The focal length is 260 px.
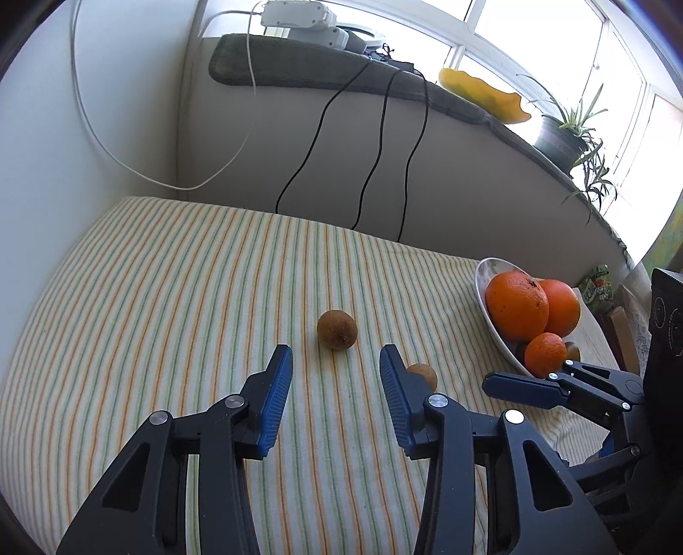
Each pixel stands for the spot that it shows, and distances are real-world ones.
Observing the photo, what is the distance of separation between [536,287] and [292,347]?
0.22 metres

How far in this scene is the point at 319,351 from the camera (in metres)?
0.17

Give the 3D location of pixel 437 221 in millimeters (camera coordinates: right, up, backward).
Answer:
(193, 119, -463)

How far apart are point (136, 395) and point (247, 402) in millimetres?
93

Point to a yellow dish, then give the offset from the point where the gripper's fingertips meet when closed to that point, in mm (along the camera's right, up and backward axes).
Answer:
(487,96), offset (252, 347, -168)

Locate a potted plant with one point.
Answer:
(564, 137)

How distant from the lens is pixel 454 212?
1.473 ft

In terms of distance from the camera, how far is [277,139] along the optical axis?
0.33 meters

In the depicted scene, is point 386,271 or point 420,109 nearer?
point 386,271

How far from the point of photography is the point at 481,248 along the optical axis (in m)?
0.52

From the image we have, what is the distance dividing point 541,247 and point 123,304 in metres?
0.79

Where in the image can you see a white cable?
[107,151]

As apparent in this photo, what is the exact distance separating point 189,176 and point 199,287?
29.9cm

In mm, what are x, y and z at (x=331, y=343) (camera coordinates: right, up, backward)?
(-3, -38, -164)

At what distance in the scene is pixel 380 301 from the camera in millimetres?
217

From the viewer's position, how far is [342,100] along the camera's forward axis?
0.29 m

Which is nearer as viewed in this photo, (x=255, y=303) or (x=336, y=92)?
(x=255, y=303)

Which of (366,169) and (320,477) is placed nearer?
(320,477)

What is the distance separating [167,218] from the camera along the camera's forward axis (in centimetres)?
20.9

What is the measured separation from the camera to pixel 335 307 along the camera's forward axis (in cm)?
19.7
